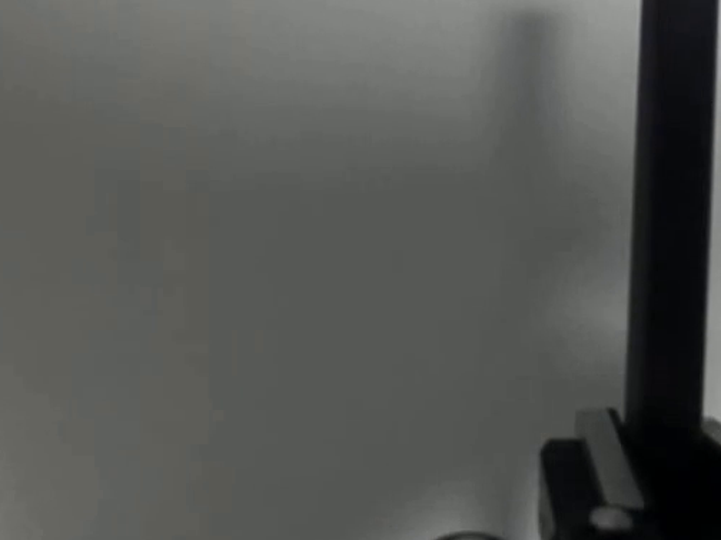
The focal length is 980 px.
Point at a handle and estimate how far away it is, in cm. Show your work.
Position in the image: (674, 165)
Edge pixels: (634, 182), (711, 185)
Size in the image = sqrt((711 - 634)^2 + (185 - 182)^2) = 77 px
Actual size ≈ 1.1 cm
Distance = focal length * actual size / size in the image = 980 * 1.1 / 77 = 14.0 cm
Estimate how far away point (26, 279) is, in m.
0.201
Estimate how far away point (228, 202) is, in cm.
19.4
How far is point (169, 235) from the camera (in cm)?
19.7
